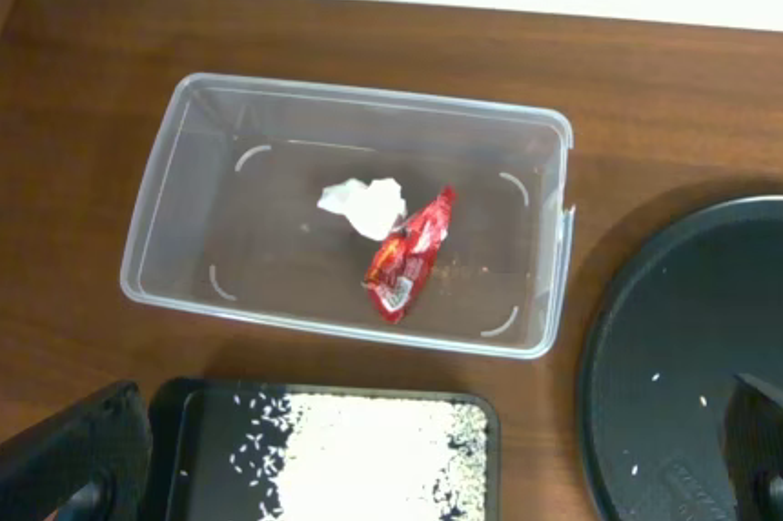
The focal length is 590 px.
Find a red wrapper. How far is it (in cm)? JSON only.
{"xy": [394, 279], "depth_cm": 48.8}
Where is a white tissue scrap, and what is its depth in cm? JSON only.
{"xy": [370, 203], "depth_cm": 49.8}
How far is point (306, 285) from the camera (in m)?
0.518
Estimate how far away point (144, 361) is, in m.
0.505
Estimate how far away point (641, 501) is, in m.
0.449
